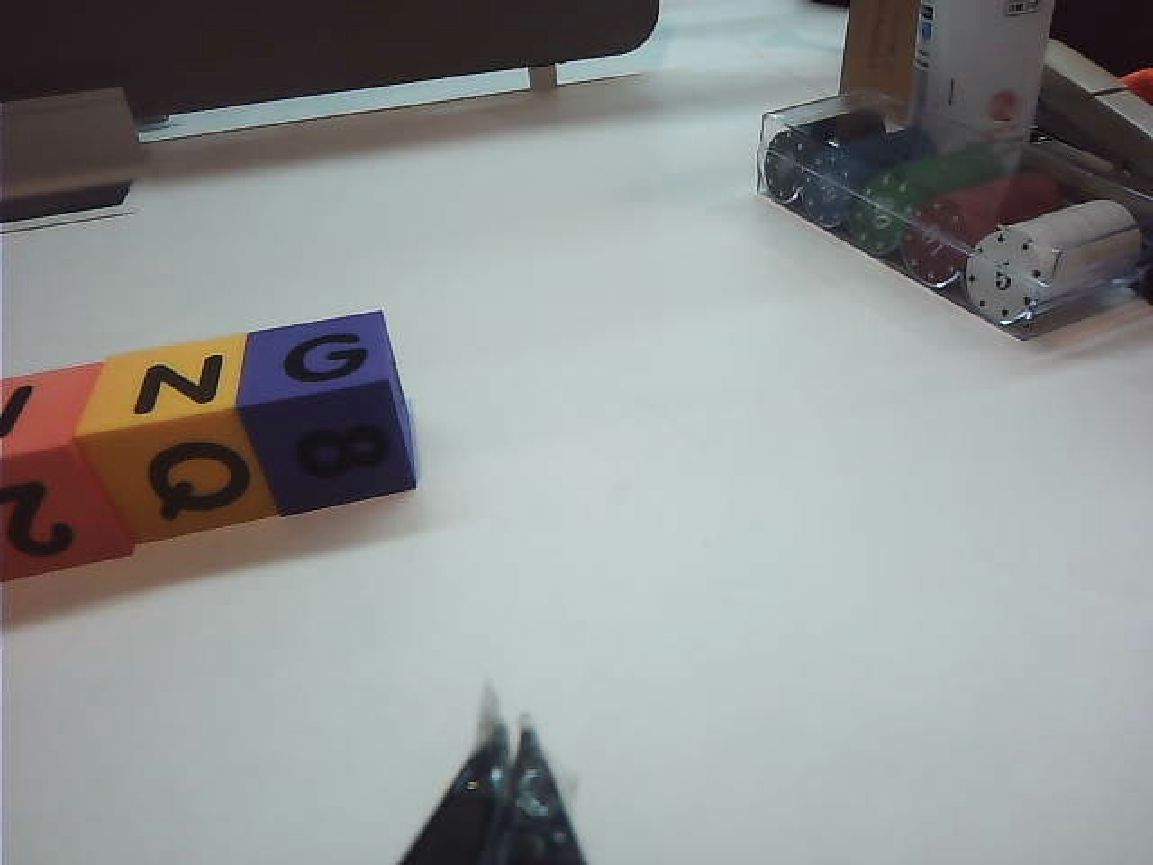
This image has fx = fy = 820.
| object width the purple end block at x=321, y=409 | 5 cm |
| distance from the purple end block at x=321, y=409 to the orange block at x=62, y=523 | 10 cm |
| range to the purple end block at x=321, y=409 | 28 cm |
